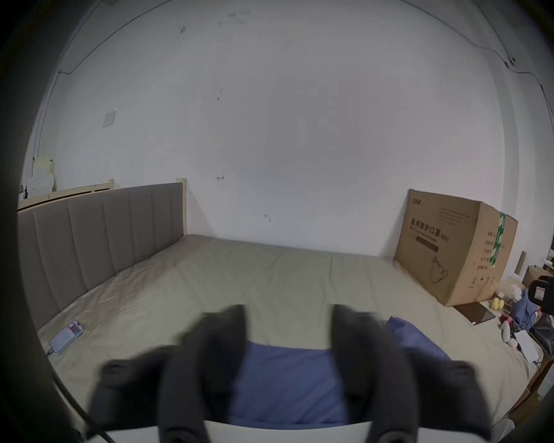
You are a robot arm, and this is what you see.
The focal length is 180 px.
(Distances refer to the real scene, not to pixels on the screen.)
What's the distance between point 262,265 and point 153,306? Around 519 millimeters.
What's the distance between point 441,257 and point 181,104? Around 1853 millimeters.
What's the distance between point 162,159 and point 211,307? Around 1130 millimeters.
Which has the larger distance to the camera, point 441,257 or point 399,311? Point 441,257.
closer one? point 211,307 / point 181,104 Point 211,307.
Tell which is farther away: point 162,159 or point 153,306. Point 162,159.
